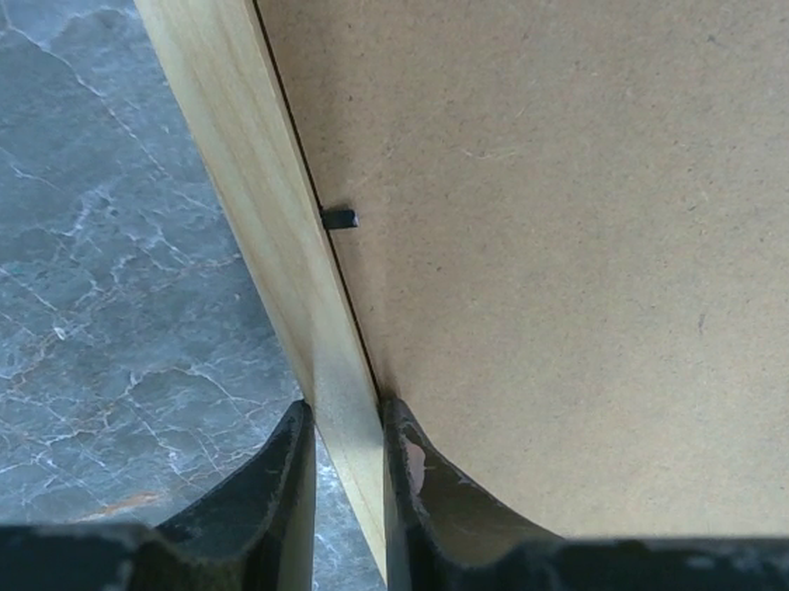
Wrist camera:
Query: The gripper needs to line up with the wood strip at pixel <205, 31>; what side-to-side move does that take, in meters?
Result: Left 0.021 m.
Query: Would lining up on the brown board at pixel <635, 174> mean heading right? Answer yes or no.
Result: Yes.
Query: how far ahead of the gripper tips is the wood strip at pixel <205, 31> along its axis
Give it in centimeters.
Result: 1.5 cm.
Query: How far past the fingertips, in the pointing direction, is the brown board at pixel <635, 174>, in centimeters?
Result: 1.6 cm.
